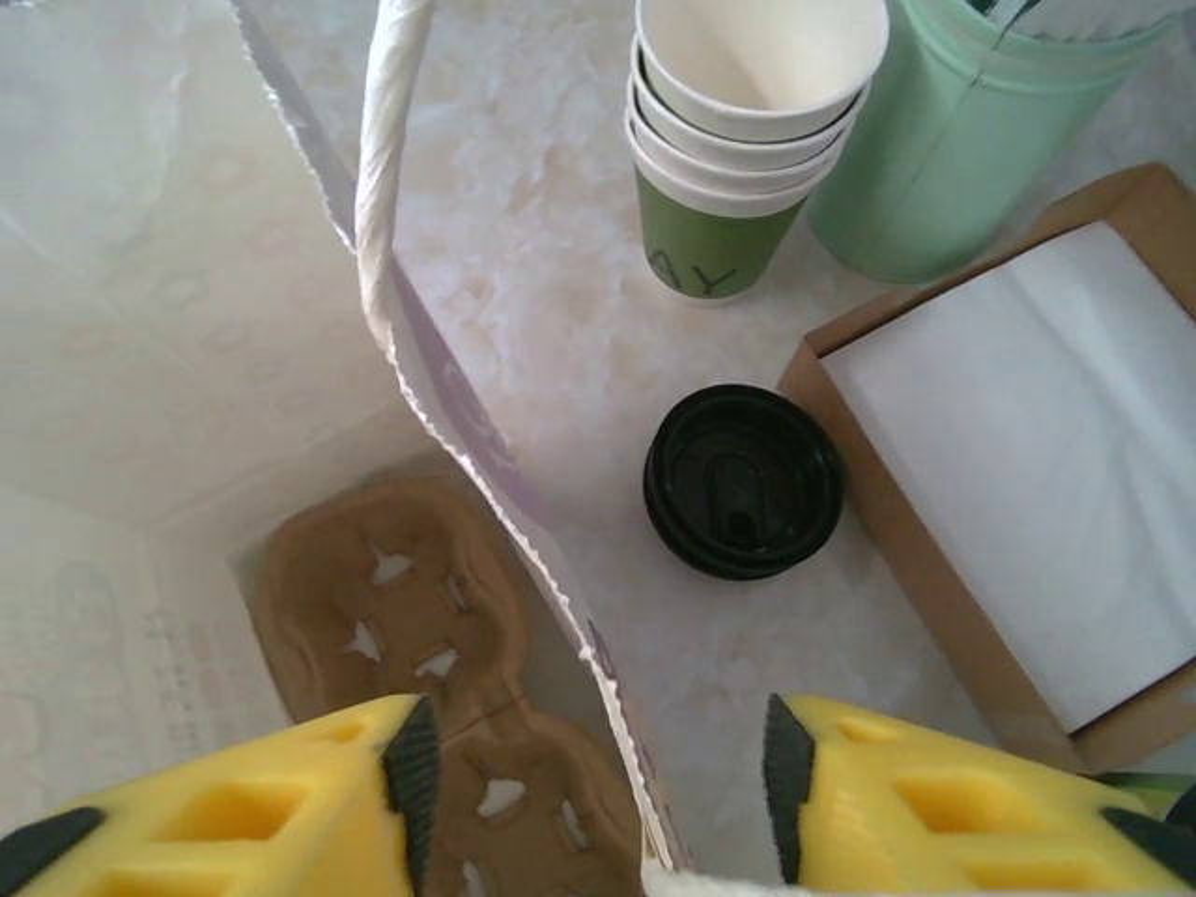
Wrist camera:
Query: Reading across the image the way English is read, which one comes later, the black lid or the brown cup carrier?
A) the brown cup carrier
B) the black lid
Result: B) the black lid
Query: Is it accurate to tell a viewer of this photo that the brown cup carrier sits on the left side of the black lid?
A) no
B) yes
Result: B) yes
